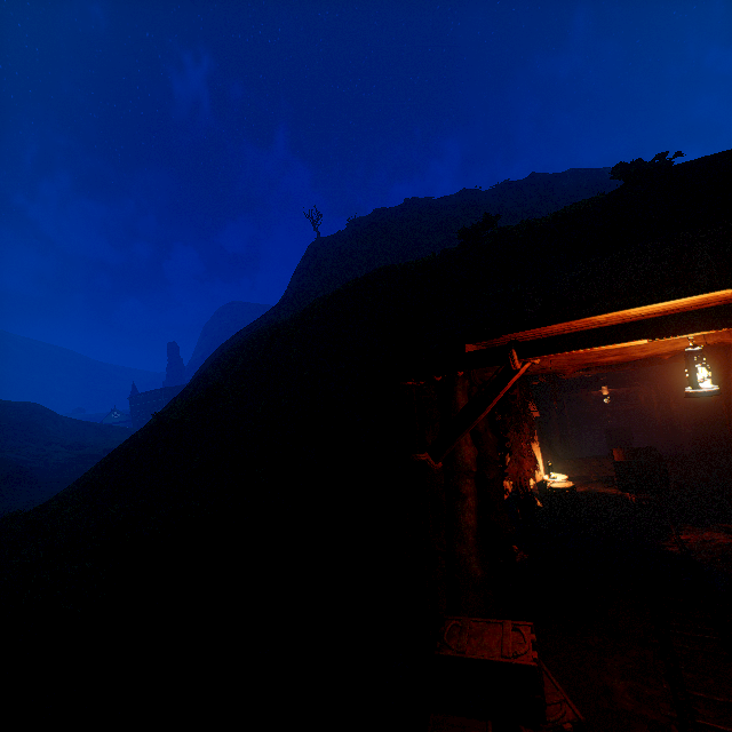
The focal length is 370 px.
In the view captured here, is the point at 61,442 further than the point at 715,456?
Yes

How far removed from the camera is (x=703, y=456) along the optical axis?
11453 mm

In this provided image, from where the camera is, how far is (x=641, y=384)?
18.2 metres

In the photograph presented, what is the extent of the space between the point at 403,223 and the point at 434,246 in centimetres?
526

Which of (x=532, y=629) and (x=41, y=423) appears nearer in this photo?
(x=532, y=629)

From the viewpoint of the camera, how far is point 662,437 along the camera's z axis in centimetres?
1758

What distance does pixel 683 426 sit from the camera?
1639 centimetres

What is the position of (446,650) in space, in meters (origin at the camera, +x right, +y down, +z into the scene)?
(0.91, 3.22, 4.14)

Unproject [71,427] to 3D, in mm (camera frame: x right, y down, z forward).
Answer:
(-48508, 10078, 60281)

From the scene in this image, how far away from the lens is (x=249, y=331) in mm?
30891

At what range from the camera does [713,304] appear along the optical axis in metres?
4.42

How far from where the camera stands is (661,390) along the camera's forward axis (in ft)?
52.3

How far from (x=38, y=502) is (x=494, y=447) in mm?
33995

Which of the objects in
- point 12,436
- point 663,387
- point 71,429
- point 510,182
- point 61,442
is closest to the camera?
point 663,387

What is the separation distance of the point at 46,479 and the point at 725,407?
4806 centimetres

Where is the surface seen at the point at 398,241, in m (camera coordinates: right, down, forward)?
(2.97, -11.30, 33.31)

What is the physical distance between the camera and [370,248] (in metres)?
34.4

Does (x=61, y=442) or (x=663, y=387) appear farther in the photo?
(x=61, y=442)

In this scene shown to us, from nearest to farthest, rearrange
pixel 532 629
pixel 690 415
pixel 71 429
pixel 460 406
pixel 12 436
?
pixel 532 629 < pixel 460 406 < pixel 690 415 < pixel 12 436 < pixel 71 429

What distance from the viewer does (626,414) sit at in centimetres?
2498

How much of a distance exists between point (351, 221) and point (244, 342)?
1015 inches

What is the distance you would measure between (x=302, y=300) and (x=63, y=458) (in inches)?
1437

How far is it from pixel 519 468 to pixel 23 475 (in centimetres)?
4285
